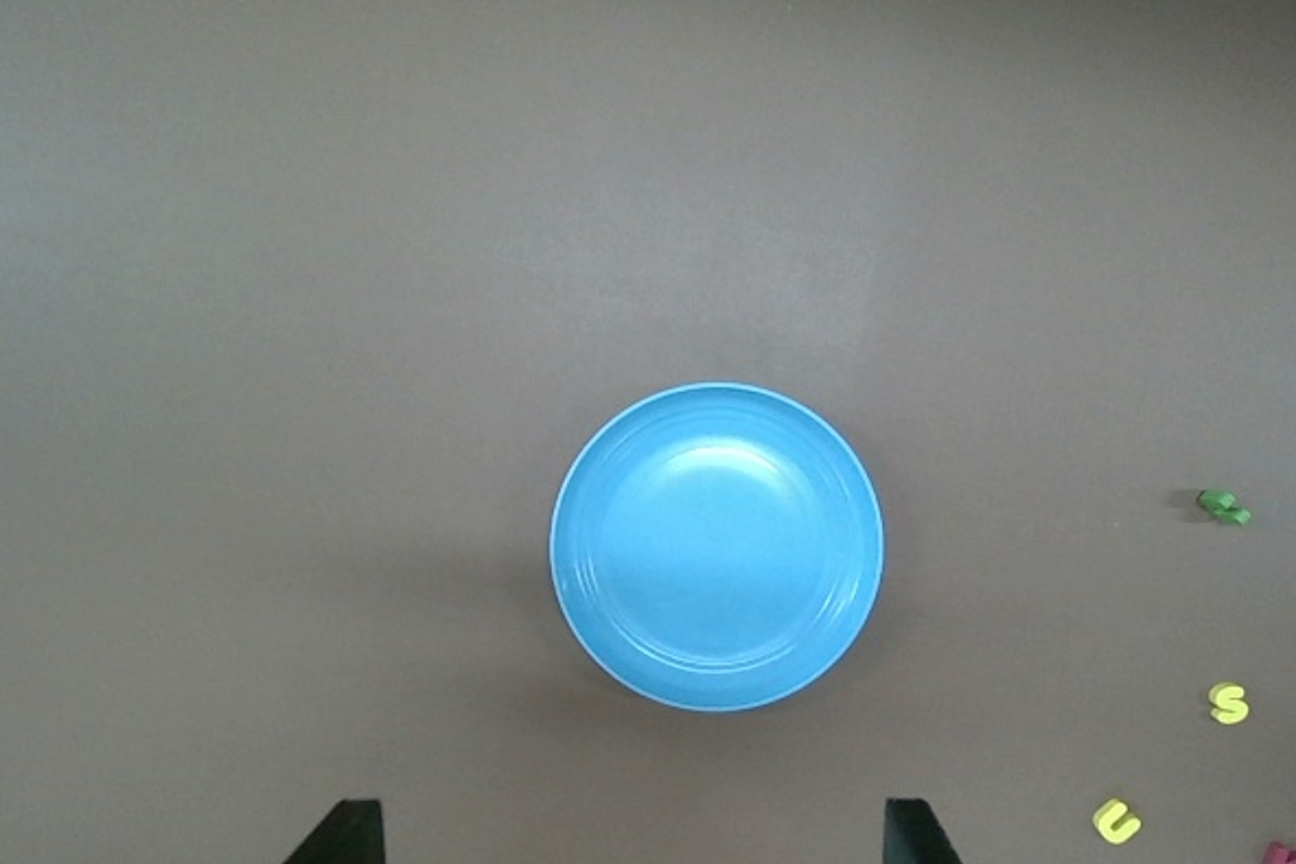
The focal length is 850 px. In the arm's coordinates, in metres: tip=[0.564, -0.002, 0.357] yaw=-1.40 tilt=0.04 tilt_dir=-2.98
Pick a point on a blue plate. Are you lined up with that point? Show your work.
Blue plate: pixel (716, 550)
Where the gripper would land: (673, 523)
Error right in the image ≈ 0.027 m
Error up in the image ≈ -0.017 m
Image right, in the arm's axes = (cos(yaw), sin(yaw)) = (cos(-1.40), sin(-1.40)) = (0.170, -0.985)
Image up, in the arm's axes = (-sin(yaw), cos(yaw)) = (0.985, 0.170)
Move = error right × image right + error up × image up = 0.027 × (0.170, -0.985) + (-0.017) × (0.985, 0.170) = (-0.012, -0.029) m
Target = tip + move = (0.564, -0.002) + (-0.012, -0.029) = (0.552, -0.031) m
Distance to move = √((-0.012)² + (-0.029)²) = 0.031 m
Lined up (within 0.02 m)? 0.031 ≥ 0.02, so no
